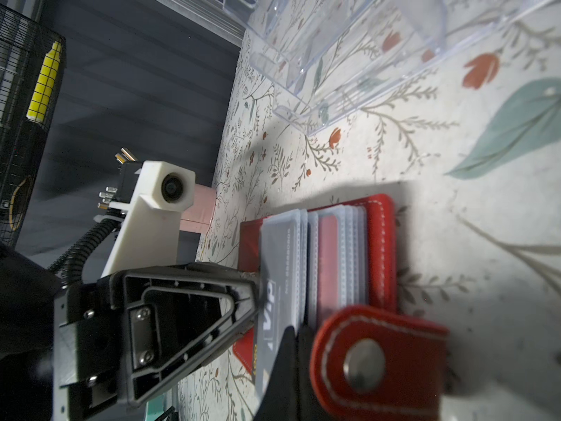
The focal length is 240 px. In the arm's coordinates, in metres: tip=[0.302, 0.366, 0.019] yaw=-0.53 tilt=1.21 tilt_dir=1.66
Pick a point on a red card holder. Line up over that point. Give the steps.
Red card holder: at (378, 204)
Going straight down, the gripper lands at: (337, 339)
Error right in the image ≈ 0.041 m
Error up in the image ≈ 0.043 m
Image right, in the arm's axes = (cos(yaw), sin(yaw)) = (cos(-0.53), sin(-0.53)) = (0.863, -0.506)
Image up, in the arm's axes = (-sin(yaw), cos(yaw)) = (0.506, 0.863)
Move = error right · image right + error up · image up = 0.041 · (0.863, -0.506) + 0.043 · (0.506, 0.863) = (0.057, 0.016) m
Target = tip + move = (0.302, 0.366) + (0.057, 0.016) = (0.359, 0.382) m
Length of the move = √(0.057² + 0.016²) = 0.059 m
Lined up to begin with (within 0.02 m)? 0.059 ≥ 0.02, so no
